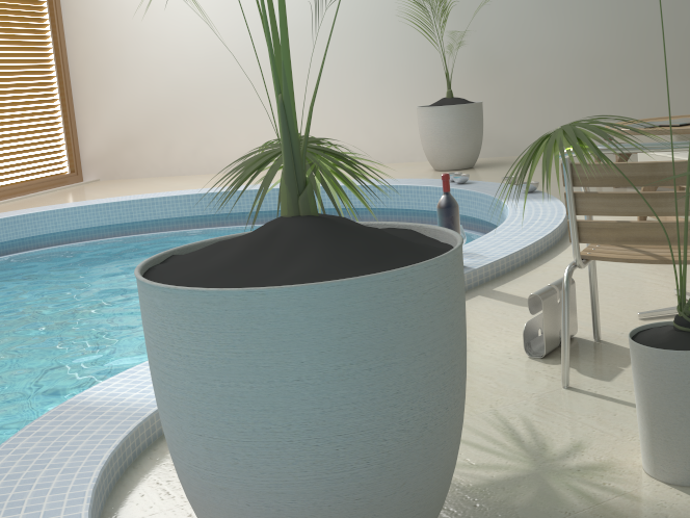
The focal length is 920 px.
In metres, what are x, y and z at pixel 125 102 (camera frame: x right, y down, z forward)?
(-2.66, -1.90, 11.12)

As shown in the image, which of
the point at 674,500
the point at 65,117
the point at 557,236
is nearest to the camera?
the point at 674,500

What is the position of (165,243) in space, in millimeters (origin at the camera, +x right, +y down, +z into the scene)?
(-1508, -130, 7792)

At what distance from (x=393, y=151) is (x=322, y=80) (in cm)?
114

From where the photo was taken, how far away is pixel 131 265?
22.7ft

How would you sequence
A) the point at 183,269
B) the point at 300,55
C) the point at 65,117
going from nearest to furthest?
the point at 183,269, the point at 300,55, the point at 65,117

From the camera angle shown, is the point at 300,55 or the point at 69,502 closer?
the point at 69,502

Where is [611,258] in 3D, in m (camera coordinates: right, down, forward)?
(0.83, 0.00, 2.87)

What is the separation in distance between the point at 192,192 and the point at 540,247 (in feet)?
14.4

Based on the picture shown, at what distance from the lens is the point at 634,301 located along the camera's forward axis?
146 inches

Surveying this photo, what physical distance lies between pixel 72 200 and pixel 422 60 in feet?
13.1

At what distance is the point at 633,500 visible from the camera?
2.07 m

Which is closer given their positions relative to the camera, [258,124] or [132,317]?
[132,317]

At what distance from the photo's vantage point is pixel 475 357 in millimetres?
3183

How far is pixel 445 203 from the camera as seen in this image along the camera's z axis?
164 inches

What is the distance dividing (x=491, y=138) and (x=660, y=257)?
23.8 ft

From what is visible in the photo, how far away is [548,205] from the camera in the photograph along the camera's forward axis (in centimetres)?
582

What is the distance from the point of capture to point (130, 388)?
2.93m

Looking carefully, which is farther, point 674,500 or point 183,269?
point 674,500

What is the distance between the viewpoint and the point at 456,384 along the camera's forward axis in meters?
1.78

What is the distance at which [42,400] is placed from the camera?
13.1 feet

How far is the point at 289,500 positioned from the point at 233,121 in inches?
371

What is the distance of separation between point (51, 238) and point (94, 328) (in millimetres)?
3330
